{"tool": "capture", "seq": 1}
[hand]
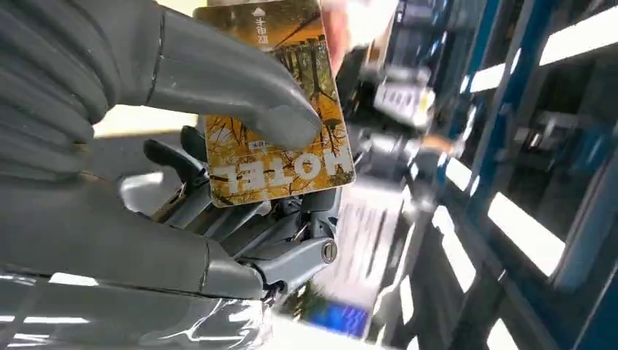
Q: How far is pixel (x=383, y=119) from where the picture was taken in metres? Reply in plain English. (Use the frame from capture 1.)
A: It's 2.01 m away.
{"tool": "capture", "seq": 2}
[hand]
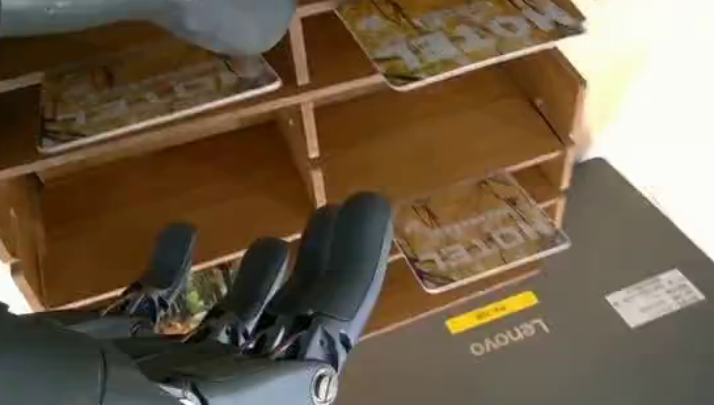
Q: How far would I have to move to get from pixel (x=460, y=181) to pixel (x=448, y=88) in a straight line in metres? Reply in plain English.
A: About 0.05 m, straight-line.
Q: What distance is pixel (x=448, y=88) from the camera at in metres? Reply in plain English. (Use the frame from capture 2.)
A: It's roughly 0.25 m from the lens.
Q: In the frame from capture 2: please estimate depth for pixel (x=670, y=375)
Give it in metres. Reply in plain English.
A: It's about 0.40 m away.
